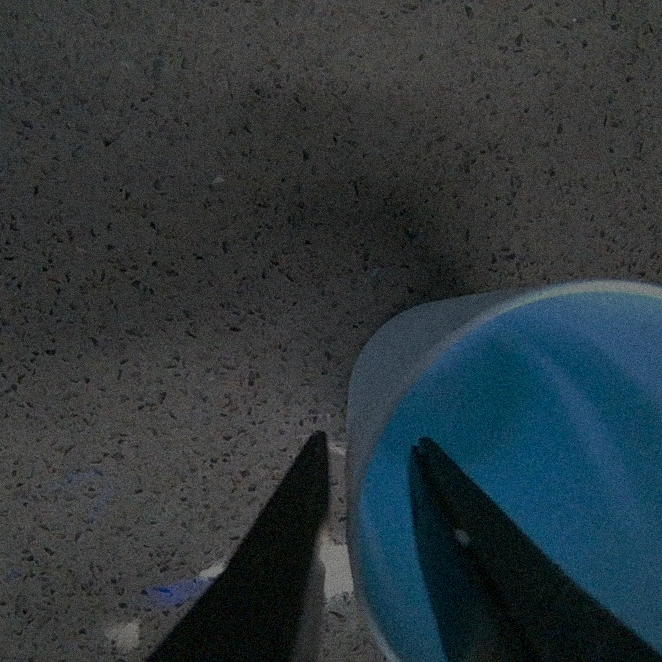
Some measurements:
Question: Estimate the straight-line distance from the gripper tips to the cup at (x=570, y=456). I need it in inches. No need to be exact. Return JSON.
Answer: {"result_in": 3}

